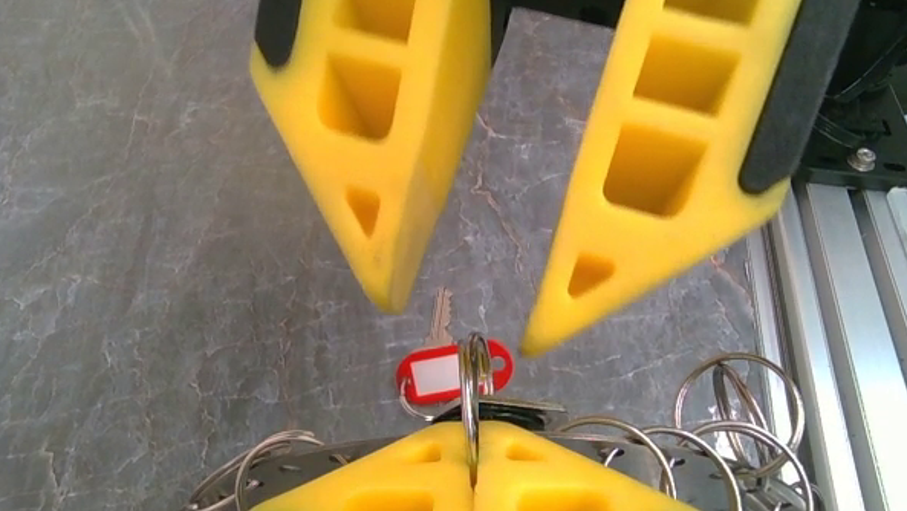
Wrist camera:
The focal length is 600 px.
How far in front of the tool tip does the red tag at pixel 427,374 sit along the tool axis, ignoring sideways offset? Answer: Around 128 millimeters
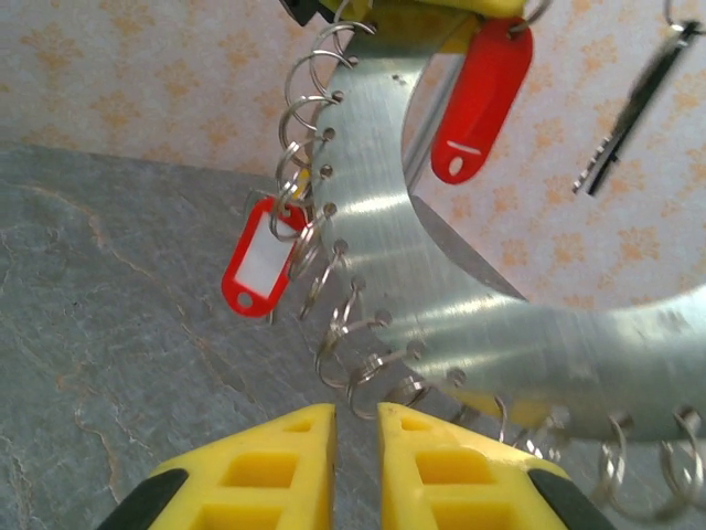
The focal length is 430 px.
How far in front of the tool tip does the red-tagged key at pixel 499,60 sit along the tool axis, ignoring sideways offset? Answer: Around 62 millimeters
